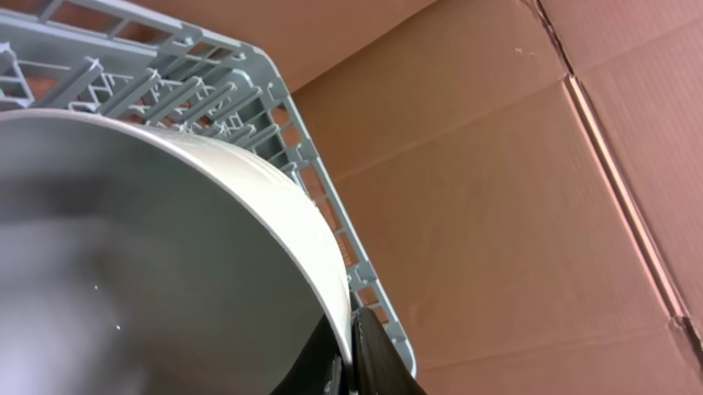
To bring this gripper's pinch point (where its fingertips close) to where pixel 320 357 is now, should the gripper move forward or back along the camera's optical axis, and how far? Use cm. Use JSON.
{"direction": "back", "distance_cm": 2.9}

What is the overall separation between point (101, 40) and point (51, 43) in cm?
3.7

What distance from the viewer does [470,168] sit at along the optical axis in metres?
0.59

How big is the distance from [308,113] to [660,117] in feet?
1.82

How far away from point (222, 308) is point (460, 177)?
51.5cm

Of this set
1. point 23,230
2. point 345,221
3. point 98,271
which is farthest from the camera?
point 345,221

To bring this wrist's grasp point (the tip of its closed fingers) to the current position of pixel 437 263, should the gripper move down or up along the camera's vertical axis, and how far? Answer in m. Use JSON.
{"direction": "down", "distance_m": 0.084}

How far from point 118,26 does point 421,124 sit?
45.6 centimetres

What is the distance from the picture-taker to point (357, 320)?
0.271 feet

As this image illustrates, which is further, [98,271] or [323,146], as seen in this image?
[323,146]

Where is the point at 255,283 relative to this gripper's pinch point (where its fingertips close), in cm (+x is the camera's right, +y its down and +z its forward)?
(-3.8, 0.1, 5.2)

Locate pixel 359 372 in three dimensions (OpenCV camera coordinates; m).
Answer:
(0.002, 0.031, 0.063)

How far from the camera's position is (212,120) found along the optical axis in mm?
461

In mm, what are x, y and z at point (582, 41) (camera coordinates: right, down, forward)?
(341, -225, 512)

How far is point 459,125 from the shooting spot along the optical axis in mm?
596

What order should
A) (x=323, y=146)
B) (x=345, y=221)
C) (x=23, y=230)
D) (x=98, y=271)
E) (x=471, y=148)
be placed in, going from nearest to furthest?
(x=23, y=230) < (x=98, y=271) < (x=345, y=221) < (x=471, y=148) < (x=323, y=146)

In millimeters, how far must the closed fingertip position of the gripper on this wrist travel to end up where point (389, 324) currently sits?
427

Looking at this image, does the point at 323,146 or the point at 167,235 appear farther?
the point at 323,146

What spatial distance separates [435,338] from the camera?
2.048ft

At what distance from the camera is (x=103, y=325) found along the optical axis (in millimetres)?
147

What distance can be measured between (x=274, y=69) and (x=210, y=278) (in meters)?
0.39

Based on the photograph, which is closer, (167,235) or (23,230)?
(23,230)

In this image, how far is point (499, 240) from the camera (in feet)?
1.90

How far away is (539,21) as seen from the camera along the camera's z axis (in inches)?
20.95

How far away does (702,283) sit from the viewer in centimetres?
47.6

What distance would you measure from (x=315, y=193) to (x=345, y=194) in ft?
0.61

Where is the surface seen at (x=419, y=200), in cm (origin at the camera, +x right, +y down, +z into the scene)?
(12.6, 0.7, 63.4)
